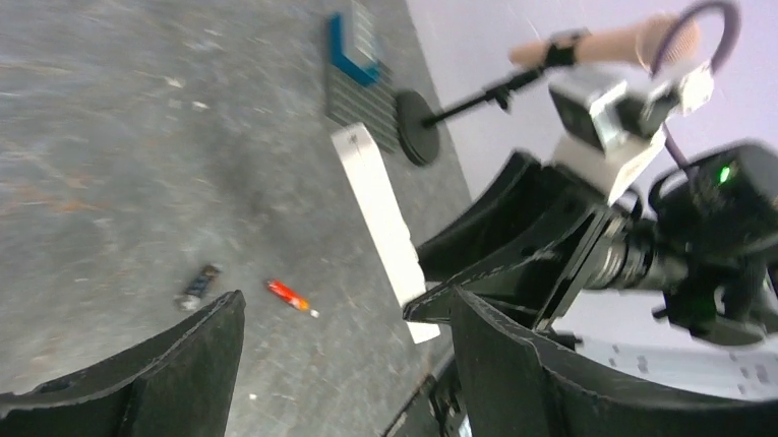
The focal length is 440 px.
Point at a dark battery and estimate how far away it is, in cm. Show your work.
Position in the image: (189, 300)
Opposite edges: (182, 309), (220, 267)
Span in pixels = √((220 − 182)² + (309 − 267)²) = 57 px
Real span ≈ 4.2 cm
Distance = focal length × real span ÷ span in pixels = 440 × 4.2 ÷ 57 = 32.4 cm
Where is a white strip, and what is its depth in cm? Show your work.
Position in the image: (354, 142)
Opposite edges: (365, 220), (397, 207)
Span in pixels = √((397 − 365)² + (220 − 207)²) = 35 px
Real span ≈ 1.8 cm
Distance = focal length × real span ÷ span in pixels = 440 × 1.8 ÷ 35 = 22.6 cm
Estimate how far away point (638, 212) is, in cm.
29.0
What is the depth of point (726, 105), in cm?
60.0
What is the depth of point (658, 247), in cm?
28.4
